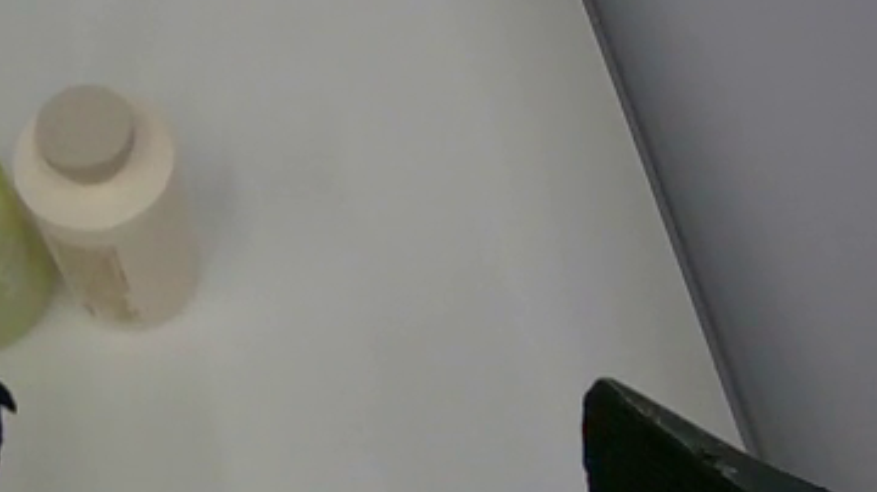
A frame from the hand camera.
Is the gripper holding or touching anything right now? Nothing that can be seen
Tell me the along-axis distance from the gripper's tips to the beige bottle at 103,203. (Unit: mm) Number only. 188
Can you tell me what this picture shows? A pale bottle with a round cap stands on a white surface beside a partly visible yellow-green object, with a dark shape at the lower right and a grey area beyond the surface's edge.
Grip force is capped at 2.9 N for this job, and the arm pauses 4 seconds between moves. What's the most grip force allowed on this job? The grip force is capped at 2.9 N.
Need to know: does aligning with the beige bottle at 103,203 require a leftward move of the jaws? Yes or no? yes
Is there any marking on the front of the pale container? A faint tan, label-like patch
